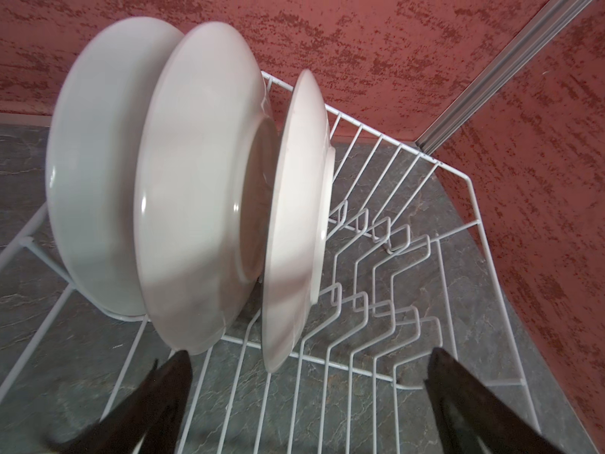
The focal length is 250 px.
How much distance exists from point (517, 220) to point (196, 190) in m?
0.56

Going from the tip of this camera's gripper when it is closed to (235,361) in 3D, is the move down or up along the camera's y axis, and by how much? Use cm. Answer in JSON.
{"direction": "down", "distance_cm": 6.1}

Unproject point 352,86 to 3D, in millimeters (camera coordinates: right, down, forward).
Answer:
(75, -195, 373)

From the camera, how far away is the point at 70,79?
0.10m

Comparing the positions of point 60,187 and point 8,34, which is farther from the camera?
point 8,34

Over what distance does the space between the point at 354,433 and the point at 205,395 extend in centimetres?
13.7

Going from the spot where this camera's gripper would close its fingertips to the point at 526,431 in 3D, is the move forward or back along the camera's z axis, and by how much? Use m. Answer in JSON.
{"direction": "back", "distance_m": 0.038}

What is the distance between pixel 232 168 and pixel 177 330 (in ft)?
0.25

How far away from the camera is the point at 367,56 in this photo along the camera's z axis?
0.34m

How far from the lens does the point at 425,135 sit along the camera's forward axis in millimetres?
555

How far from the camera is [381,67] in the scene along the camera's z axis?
1.187 feet

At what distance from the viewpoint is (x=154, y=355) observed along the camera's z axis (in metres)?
0.21

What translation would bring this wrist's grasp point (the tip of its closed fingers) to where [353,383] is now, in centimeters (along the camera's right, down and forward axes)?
(5.0, 9.6, 15.9)

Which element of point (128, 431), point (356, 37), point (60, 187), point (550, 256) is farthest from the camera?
point (550, 256)

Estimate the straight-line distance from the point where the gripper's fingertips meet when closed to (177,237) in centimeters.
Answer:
6.8

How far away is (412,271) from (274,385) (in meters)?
0.23

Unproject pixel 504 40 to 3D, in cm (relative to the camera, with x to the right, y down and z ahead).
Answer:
(32.8, -28.3, 40.0)

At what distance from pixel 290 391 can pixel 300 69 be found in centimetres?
33.7

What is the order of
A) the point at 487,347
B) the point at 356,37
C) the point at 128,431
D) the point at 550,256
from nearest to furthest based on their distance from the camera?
the point at 128,431 → the point at 356,37 → the point at 487,347 → the point at 550,256

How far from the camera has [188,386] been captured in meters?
0.10

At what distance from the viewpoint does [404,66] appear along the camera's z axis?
1.229 feet

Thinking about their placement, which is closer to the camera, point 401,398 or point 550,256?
point 401,398

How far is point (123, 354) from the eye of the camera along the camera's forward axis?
201 millimetres

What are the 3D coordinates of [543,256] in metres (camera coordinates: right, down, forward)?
(0.411, 0.047, 0.428)

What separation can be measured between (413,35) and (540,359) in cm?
47.6

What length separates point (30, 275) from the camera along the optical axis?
0.20 meters

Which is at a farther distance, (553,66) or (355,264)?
(553,66)
